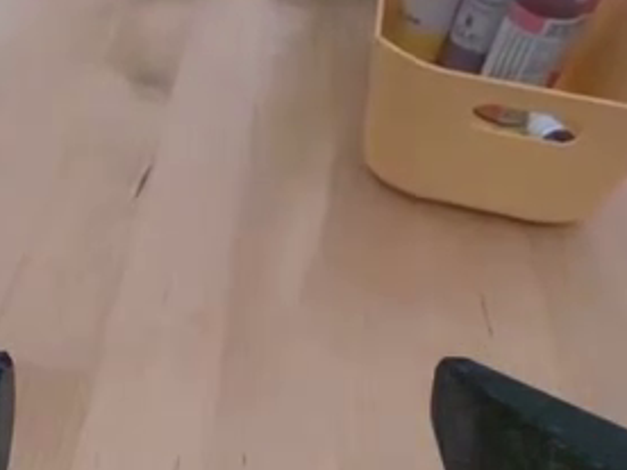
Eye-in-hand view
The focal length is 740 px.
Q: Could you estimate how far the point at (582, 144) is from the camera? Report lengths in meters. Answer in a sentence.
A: The point at (582, 144) has a depth from the camera of 0.346 m.
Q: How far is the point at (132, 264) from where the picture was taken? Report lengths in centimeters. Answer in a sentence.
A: The camera is separated from the point at (132, 264) by 31.9 cm.
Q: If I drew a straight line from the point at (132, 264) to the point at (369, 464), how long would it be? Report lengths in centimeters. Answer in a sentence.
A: The point at (132, 264) and the point at (369, 464) are 13.0 cm apart.
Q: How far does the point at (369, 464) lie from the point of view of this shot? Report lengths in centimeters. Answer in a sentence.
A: In camera coordinates, the point at (369, 464) has a depth of 27.2 cm.
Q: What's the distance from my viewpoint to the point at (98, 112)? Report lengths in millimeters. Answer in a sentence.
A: In this image, the depth of the point at (98, 112) is roughly 397 mm.
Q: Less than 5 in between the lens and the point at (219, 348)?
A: nope
